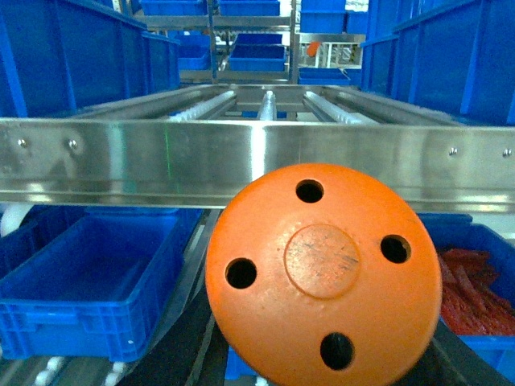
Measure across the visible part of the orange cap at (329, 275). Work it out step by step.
Real span ≈ 4.7 cm
Endpoints: (206, 275), (439, 275)
Span in the image = 439 − 206 = 233 px
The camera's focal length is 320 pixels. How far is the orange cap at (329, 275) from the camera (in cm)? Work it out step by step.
Depth = focal length × real span / span in the image = 320 × 4.7 / 233 = 6.5 cm
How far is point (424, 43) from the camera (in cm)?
59.0
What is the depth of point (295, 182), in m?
0.070
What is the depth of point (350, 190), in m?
0.069
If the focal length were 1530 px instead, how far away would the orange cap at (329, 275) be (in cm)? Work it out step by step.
Depth = focal length × real span / span in the image = 1530 × 4.7 / 233 = 30.9 cm
